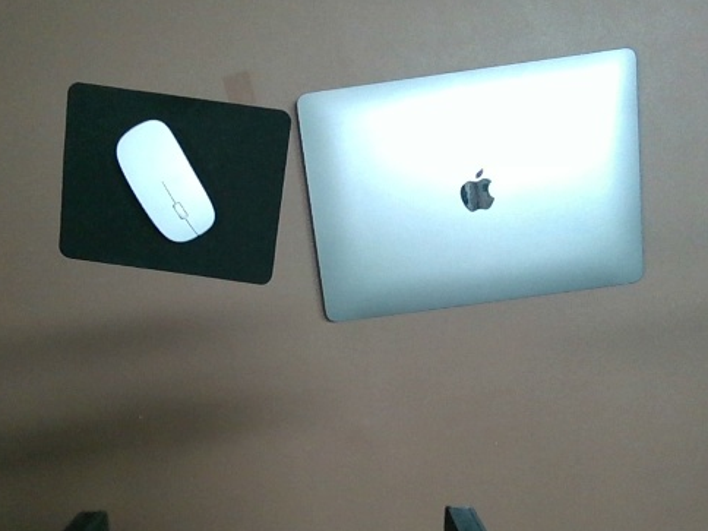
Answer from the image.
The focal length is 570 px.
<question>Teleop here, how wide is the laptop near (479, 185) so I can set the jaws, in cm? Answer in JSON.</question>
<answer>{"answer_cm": 21}</answer>
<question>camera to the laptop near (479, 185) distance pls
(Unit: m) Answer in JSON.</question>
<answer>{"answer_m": 0.52}</answer>
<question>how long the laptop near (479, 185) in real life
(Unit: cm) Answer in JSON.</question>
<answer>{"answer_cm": 30}</answer>
